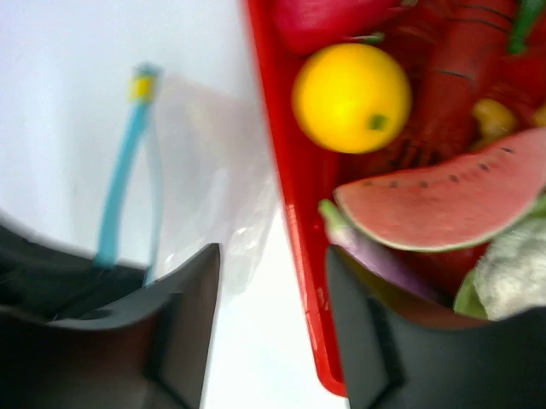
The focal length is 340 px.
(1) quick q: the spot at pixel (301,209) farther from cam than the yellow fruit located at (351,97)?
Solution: Yes
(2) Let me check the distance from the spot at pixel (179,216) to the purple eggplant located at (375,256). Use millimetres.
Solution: Approx. 242mm
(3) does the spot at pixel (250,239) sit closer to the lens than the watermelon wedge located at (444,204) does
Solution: No
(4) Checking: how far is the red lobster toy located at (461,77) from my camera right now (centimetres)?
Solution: Approx. 23.6cm
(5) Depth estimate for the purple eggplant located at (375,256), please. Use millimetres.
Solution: Approx. 271mm
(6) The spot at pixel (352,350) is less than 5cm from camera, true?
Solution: No
